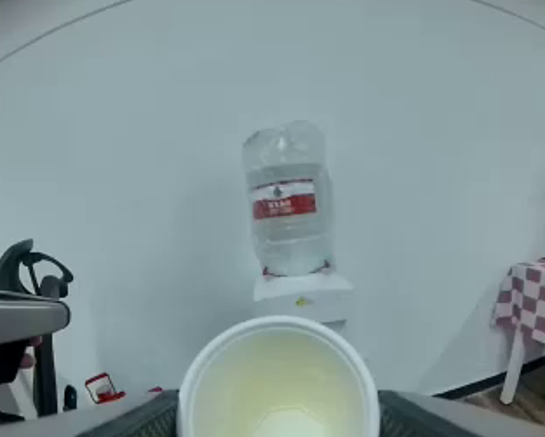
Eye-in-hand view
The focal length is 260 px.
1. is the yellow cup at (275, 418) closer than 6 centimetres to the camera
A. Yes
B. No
B
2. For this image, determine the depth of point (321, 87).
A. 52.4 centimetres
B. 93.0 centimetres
B
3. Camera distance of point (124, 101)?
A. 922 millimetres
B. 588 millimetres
A
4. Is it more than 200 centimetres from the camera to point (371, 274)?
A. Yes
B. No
B
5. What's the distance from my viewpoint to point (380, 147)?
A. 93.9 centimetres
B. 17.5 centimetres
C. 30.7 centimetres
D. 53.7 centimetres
A
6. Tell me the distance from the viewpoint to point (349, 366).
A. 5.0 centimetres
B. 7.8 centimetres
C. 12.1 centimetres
B
